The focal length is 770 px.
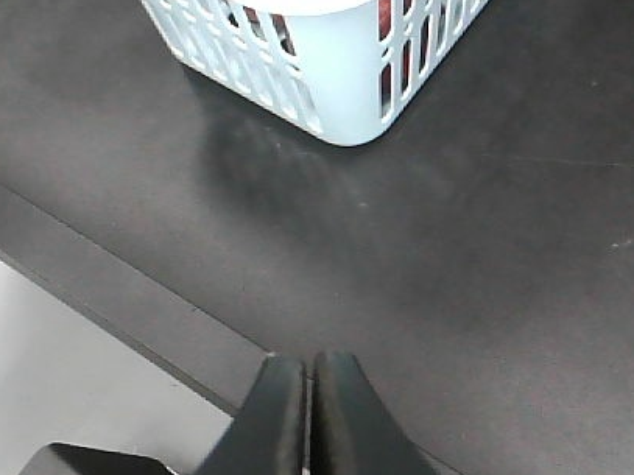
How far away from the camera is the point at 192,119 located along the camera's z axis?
1.353 feet

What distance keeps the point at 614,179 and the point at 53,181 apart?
278 mm

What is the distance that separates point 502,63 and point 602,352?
154 millimetres

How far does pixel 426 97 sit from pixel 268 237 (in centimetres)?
10.7

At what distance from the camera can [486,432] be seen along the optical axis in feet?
1.024

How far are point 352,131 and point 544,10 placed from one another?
127 millimetres

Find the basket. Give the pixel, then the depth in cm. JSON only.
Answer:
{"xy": [338, 56], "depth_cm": 30.7}

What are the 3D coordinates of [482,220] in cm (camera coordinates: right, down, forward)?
(7.6, -0.8, 35.6)

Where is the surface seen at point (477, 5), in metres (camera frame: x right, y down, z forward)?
(0.079, -0.115, 0.382)

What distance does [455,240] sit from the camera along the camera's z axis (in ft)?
1.160

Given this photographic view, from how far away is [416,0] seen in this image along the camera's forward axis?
31.9cm

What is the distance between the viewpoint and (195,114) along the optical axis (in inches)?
16.30

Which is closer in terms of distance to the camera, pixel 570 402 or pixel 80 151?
pixel 570 402

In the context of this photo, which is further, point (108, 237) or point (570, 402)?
point (108, 237)

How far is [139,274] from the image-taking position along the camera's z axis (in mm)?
325

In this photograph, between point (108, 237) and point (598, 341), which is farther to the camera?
point (108, 237)

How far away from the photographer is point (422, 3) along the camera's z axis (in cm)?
32.9

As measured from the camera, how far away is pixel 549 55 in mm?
389
